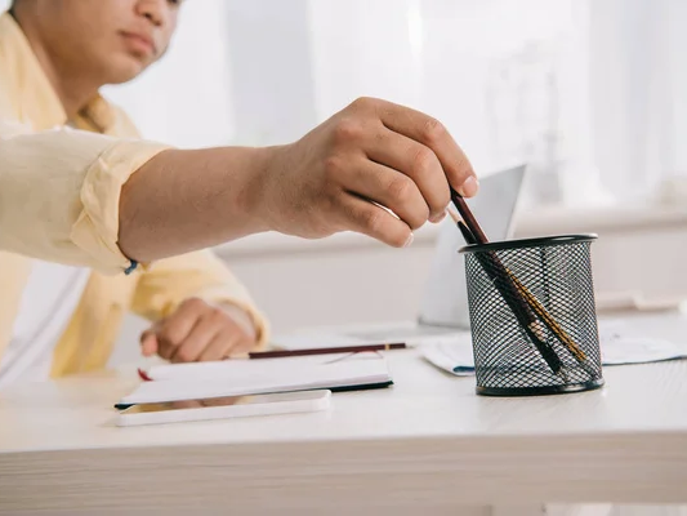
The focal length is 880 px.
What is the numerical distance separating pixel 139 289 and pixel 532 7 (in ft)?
4.33

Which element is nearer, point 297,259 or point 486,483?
point 486,483

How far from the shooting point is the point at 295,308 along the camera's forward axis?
2.36m

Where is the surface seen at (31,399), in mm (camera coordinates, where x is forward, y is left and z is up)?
(816, 288, -131)

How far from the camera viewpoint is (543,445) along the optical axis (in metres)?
0.44

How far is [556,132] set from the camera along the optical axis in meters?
2.35

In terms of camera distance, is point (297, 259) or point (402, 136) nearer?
point (402, 136)

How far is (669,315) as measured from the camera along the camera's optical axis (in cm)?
129

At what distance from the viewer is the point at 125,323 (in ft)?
7.98

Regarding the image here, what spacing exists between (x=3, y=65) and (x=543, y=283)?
0.98m

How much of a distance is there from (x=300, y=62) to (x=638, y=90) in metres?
0.90

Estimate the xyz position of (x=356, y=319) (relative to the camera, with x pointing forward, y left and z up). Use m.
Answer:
(2.32, -0.03, -0.16)

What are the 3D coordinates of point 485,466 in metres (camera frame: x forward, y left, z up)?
(0.45, -0.07, -0.10)

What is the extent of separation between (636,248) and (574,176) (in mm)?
285

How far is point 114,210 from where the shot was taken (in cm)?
68

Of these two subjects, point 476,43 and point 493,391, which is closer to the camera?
point 493,391

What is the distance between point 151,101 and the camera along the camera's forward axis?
2.51 m

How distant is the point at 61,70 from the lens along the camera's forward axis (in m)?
1.45

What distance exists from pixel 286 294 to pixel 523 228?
0.65 meters

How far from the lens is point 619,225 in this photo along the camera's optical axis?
216 centimetres

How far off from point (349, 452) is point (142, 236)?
303 millimetres

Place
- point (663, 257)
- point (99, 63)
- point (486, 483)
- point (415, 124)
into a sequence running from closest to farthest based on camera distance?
point (486, 483), point (415, 124), point (99, 63), point (663, 257)

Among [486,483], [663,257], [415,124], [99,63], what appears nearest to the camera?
[486,483]
